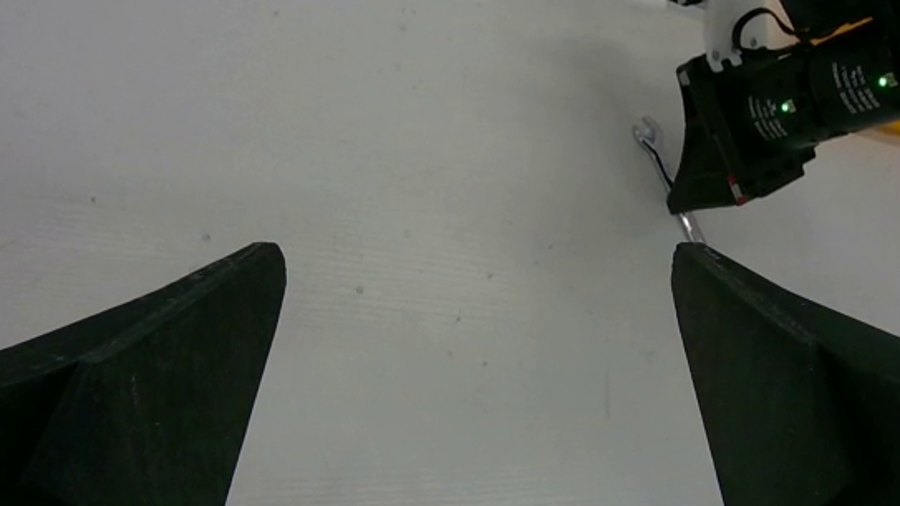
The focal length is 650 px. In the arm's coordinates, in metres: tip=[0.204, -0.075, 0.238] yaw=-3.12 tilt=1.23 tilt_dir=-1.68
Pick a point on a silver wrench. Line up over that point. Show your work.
Silver wrench: at (647, 130)
Where the gripper would land: (335, 343)
Error right in the image ≈ 0.226 m
Error up in the image ≈ 0.168 m
Image right, in the arm's axes = (cos(yaw), sin(yaw)) = (cos(-3.12), sin(-3.12)) = (-1.000, -0.022)
Image up, in the arm's axes = (-sin(yaw), cos(yaw)) = (0.022, -1.000)
Move = error right * image right + error up * image up = 0.226 * (-1.000, -0.022) + 0.168 * (0.022, -1.000) = (-0.222, -0.173) m
Target = tip + move = (0.204, -0.075) + (-0.222, -0.173) = (-0.018, -0.248) m
Distance to move = sqrt((-0.222)^2 + (-0.173)^2) = 0.281 m
Lined up to begin with (within 0.02 m)? 0.281 >= 0.02, so no
